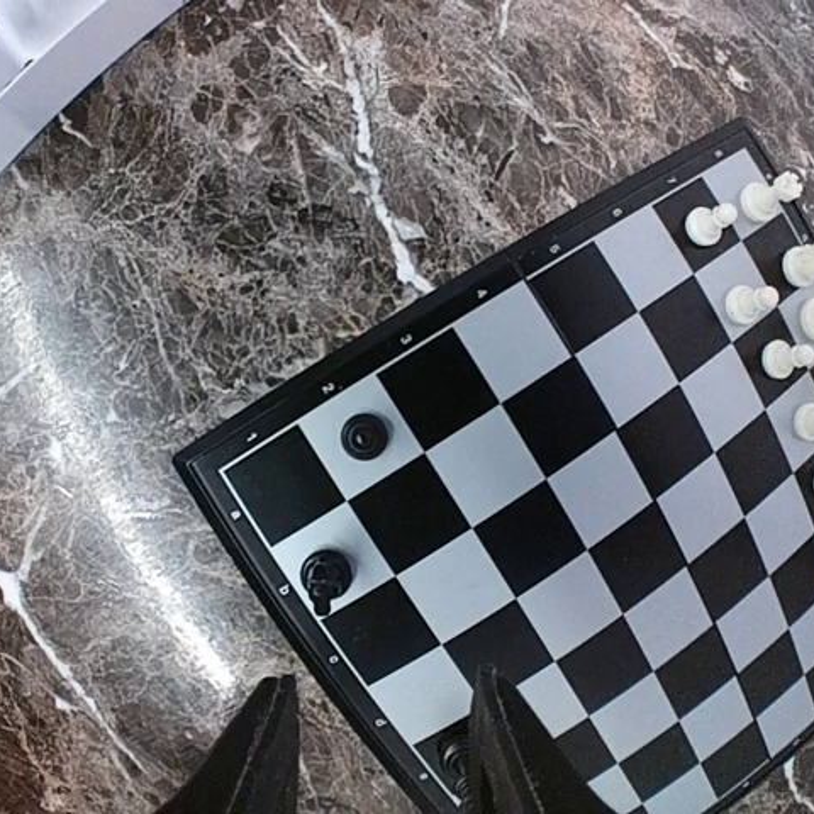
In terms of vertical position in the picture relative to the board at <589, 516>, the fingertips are further down.
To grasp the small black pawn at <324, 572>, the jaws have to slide left.
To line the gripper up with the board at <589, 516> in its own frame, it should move 2.9 inches to the right and 1.3 inches down.
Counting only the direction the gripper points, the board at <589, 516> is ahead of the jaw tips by 4.0 inches.
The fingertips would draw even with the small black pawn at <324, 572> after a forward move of 3.4 inches.
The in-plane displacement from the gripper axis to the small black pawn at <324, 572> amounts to 0.8 inches to the left and 1.8 inches down.
